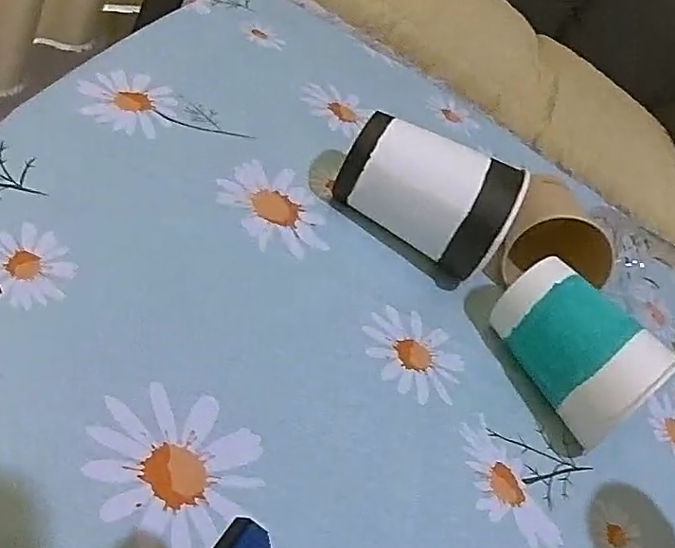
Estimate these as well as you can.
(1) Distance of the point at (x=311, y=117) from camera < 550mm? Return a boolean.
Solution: True
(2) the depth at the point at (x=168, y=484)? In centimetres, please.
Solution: 18.3cm
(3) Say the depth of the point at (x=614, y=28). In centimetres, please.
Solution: 116.4cm
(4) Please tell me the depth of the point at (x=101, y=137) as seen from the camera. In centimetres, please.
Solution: 27.8cm
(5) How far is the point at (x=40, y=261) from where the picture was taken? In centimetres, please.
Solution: 21.6cm
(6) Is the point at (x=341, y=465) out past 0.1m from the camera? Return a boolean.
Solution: True
